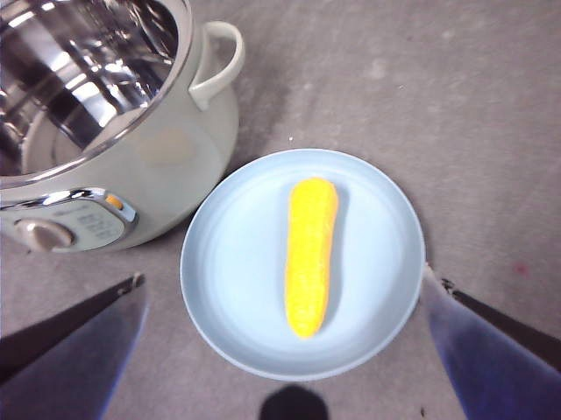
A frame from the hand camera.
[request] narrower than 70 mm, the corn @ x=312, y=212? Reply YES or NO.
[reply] YES
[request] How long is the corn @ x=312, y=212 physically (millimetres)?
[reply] 129 mm
